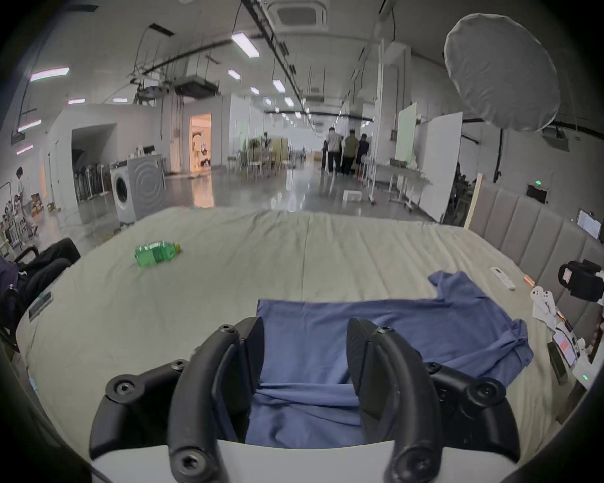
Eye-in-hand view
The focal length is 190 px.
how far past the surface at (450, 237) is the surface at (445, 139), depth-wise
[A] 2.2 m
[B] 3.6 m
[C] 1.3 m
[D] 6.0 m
C

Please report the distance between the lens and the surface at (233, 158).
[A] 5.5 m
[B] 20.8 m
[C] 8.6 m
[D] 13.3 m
A

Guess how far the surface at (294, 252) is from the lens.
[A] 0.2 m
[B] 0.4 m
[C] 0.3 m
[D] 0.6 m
D

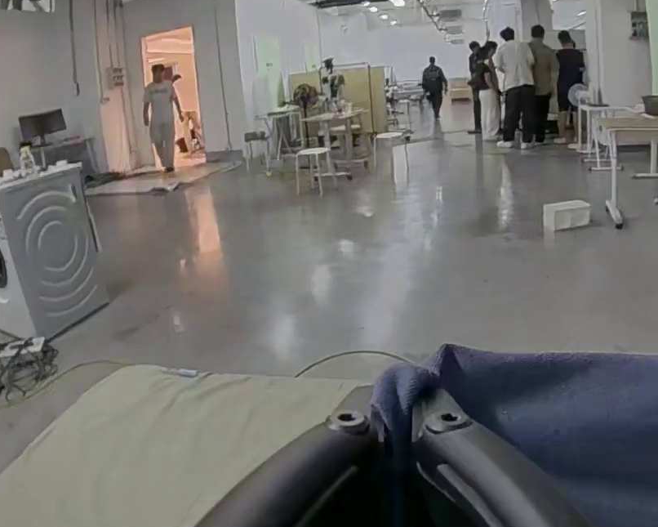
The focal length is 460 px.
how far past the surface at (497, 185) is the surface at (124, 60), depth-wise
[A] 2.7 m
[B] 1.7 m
A

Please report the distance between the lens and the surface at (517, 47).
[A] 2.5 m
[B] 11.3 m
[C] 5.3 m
C

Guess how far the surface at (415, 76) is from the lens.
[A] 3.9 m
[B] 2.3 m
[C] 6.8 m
C

